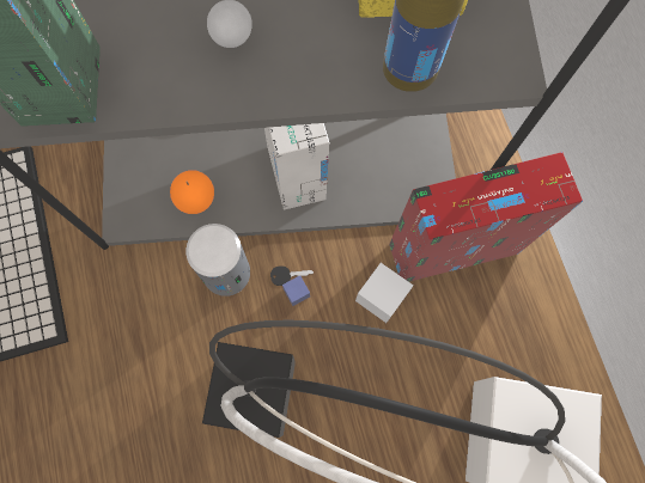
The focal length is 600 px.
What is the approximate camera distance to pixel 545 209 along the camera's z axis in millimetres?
638

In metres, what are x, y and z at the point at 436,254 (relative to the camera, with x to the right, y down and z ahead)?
(0.130, 0.015, 0.701)

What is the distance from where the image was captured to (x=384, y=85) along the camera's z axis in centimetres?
53.8

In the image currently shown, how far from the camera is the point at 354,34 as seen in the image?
21.76 inches

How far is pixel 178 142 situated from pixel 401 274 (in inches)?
14.52

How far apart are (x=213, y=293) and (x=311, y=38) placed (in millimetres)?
394

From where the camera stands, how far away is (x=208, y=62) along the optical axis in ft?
1.78

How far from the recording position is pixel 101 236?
837mm

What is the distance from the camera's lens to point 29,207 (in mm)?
830

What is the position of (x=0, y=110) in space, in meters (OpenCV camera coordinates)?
(-0.290, -0.118, 0.526)

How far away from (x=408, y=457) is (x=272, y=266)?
30.4 centimetres

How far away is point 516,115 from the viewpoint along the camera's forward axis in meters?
1.58

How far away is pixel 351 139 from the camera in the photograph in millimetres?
870

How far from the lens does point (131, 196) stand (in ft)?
2.75

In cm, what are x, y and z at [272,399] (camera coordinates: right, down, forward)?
(-5.7, 18.0, 67.8)

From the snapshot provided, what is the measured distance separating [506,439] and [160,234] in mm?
509
